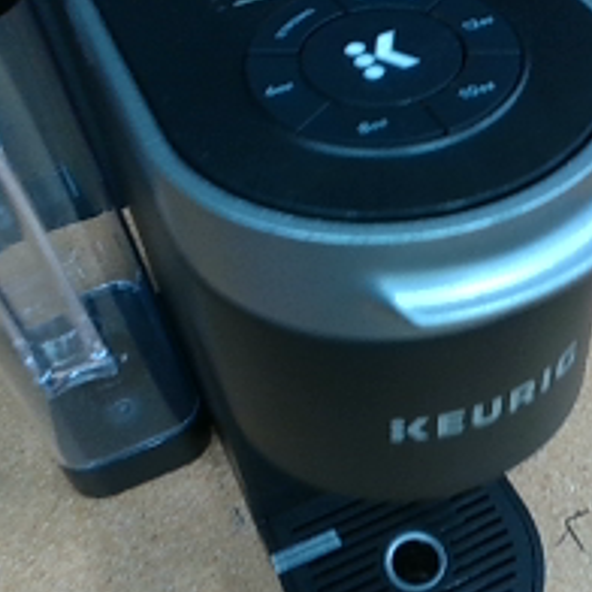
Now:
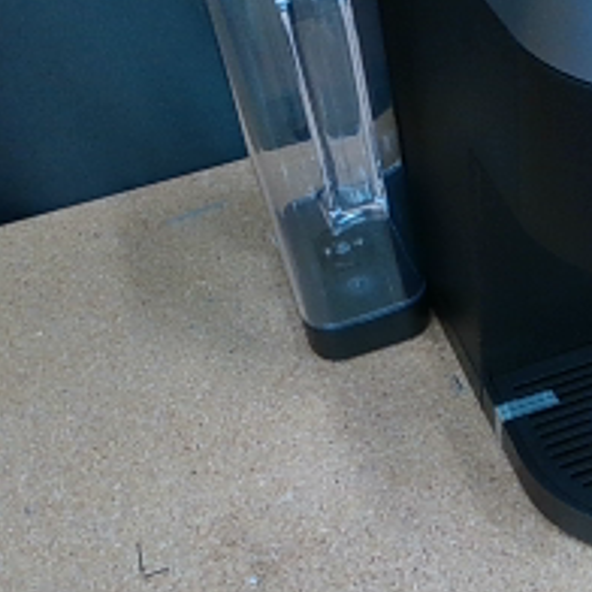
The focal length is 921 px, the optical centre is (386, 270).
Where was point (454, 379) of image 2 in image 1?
[234, 511]
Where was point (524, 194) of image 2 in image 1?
[229, 395]
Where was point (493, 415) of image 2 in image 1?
[271, 561]
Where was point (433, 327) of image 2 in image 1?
[213, 448]
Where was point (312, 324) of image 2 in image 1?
[68, 465]
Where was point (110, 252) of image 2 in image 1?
out of view
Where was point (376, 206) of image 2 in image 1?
[97, 365]
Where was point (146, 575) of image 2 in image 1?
out of view
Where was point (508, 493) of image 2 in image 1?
out of view
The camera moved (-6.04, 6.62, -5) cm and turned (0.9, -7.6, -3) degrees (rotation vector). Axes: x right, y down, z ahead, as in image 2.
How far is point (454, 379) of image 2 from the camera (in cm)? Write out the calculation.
In image 1: (234, 511)
Lens distortion: small
With the camera's turn undone = (234, 511) rotated by (-0.9, 7.6, 3) degrees = (344, 518)
Disparity in y = 518 - 379 = 139 px
Pixels from centre = 518 - 270 = 248 px
Depth = (focal length * move down - pixels from centre * move ahead) / disparity = (921 * 6.62 - 248 * (-5)) / 139 = (6097.02 - (-1240)) / 139 = 7337.02 / 139 = 52.8 cm
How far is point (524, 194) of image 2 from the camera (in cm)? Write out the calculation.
In image 1: (229, 395)
Lens distortion: small
With the camera's turn undone = (229, 395) rotated by (-0.9, 7.6, 3) degrees = (346, 403)
Disparity in y = 403 - 194 = 209 px
Pixels from centre = 403 - 270 = 133 px
Depth = (focal length * move down - pixels from centre * move ahead) / disparity = (921 * 6.62 - 133 * (-5)) / 209 = (6097.02 - (-665)) / 209 = 6762.02 / 209 = 32.4 cm
